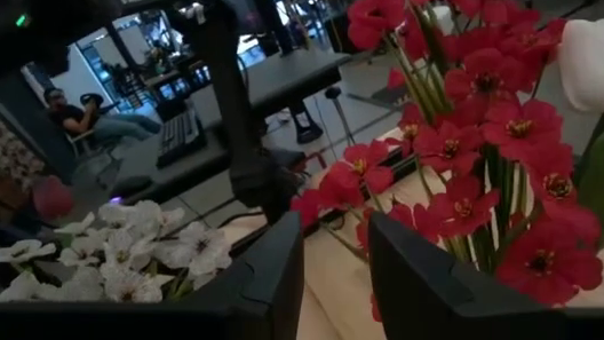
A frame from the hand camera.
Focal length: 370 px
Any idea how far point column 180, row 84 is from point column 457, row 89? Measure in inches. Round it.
151 in.
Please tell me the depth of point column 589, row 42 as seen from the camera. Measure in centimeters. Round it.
17 cm.
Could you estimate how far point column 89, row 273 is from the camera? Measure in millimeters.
242 mm.
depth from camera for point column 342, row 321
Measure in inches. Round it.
18 in.
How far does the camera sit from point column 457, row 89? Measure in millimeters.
188 mm.
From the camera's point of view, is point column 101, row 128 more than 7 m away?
No.
